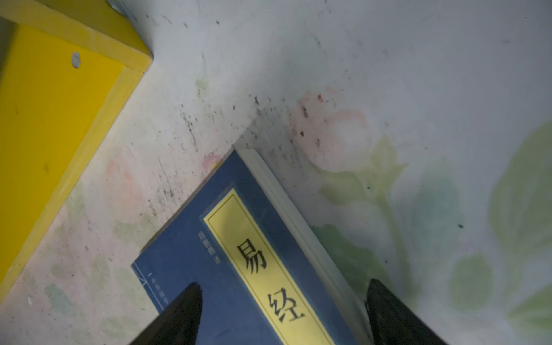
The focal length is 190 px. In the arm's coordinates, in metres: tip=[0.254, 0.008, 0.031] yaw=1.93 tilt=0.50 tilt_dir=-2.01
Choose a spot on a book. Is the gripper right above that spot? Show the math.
Book: pixel (238, 243)
Where the gripper would land: (279, 290)
Gap right in the picture ≈ -0.023 m
Gap up in the picture ≈ 0.018 m
Picture right, in the arm's axes = (cos(yaw), sin(yaw)) = (cos(1.93), sin(1.93)) = (-0.352, 0.936)
Picture up, in the arm's axes = (-sin(yaw), cos(yaw)) = (-0.936, -0.352)
Move = gap right × picture right + gap up × picture up = -0.023 × (-0.352, 0.936) + 0.018 × (-0.936, -0.352) = (-0.009, -0.028) m
Goal = tip + move = (0.254, 0.008) + (-0.009, -0.028) = (0.245, -0.020) m
Length of the move = √((-0.009)² + (-0.028)²) = 0.029 m
Lined up (within 0.02 m)? 0.029 ≥ 0.02, so no
